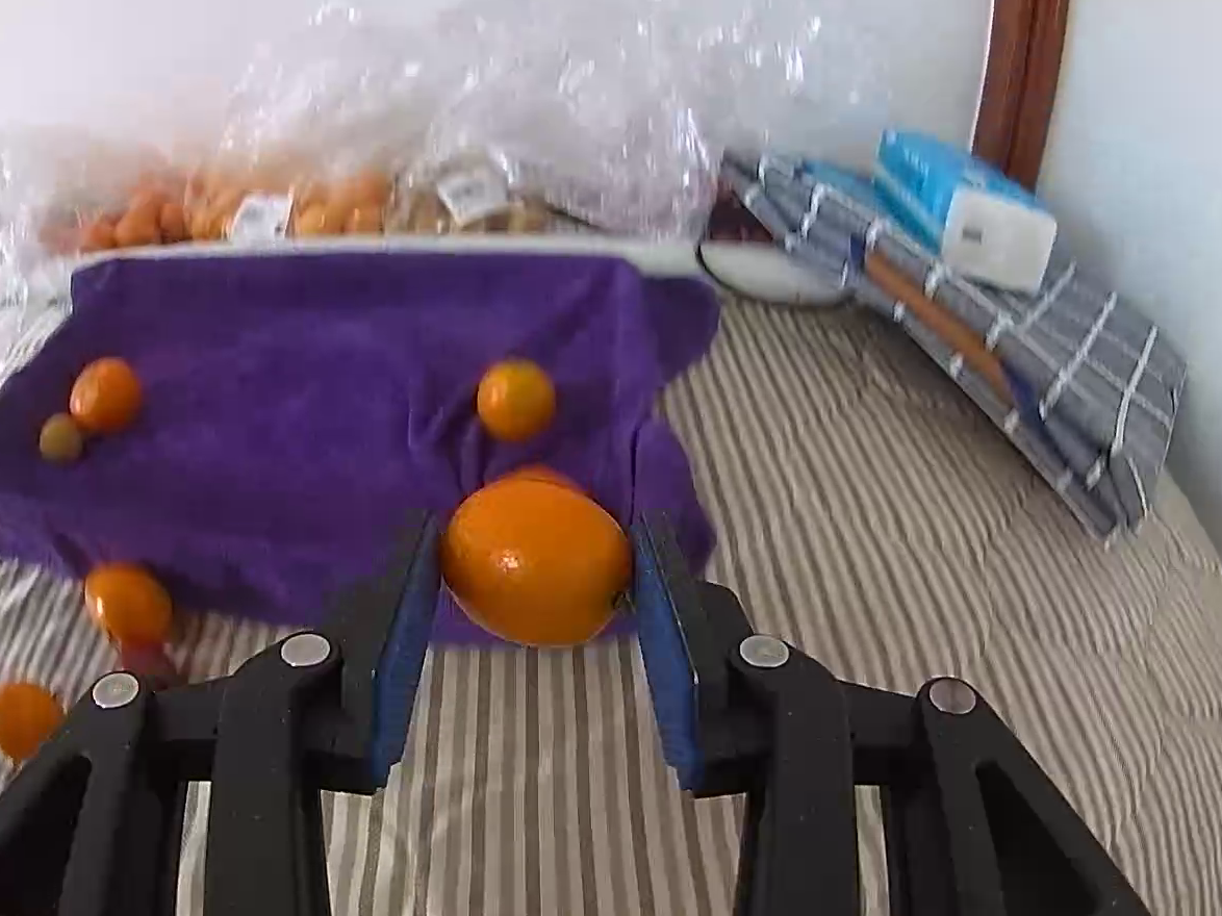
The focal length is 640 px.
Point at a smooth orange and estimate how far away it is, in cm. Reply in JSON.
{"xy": [535, 562], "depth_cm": 10.4}
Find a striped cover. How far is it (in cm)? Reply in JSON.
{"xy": [939, 596], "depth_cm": 20.6}
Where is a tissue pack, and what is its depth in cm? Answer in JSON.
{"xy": [965, 206], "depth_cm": 31.3}
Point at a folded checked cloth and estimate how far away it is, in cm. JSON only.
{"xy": [1033, 347], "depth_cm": 23.8}
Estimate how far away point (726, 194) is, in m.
0.389
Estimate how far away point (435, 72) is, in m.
0.430
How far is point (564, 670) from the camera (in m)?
0.197
